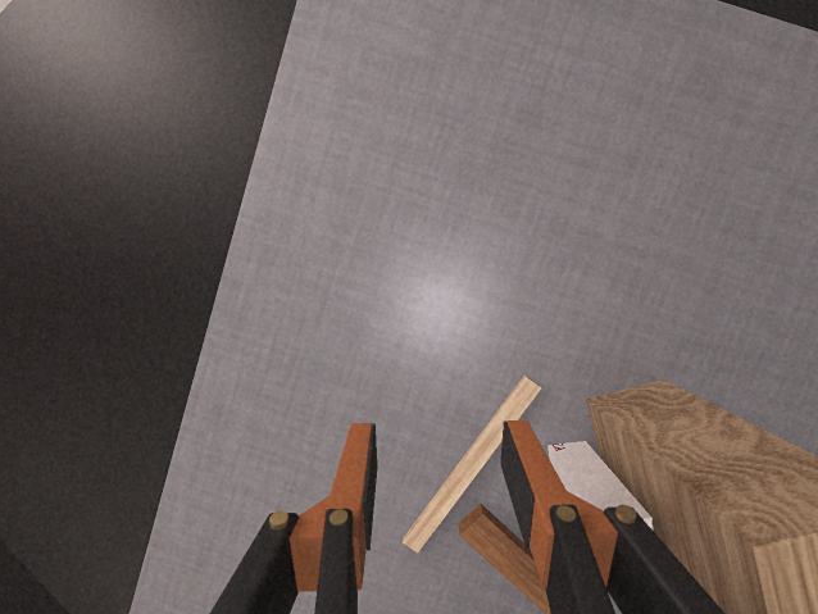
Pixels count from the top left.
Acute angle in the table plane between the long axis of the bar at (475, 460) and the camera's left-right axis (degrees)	56
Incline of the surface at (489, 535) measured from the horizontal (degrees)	0
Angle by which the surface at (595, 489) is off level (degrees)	90
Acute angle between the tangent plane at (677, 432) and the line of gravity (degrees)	0
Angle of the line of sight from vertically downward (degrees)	7
